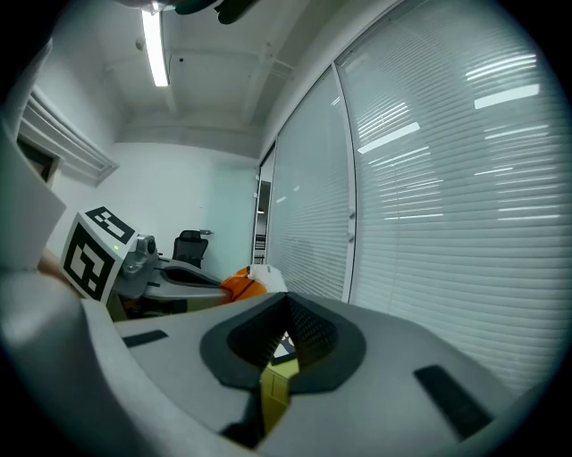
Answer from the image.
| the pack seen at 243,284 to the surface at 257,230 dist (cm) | 214.5 |
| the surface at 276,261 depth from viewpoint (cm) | 114.6 |
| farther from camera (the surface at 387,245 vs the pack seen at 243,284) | surface at 387,245 |
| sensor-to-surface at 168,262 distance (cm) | 14.5 |
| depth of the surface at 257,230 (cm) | 224.5 |
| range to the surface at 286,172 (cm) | 110.6 |
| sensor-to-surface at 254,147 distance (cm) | 216.9 |
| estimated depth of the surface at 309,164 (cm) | 80.9 |
